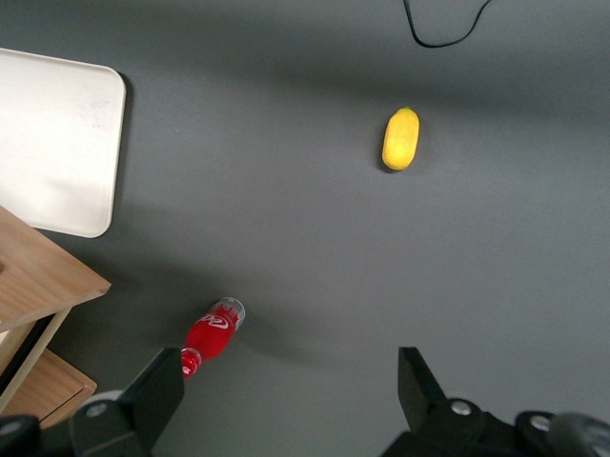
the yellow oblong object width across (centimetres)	4.5
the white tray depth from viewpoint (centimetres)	58.0
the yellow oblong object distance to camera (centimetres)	51.2
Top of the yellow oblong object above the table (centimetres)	5.1
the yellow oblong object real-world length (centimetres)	8.9
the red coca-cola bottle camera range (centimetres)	46.9
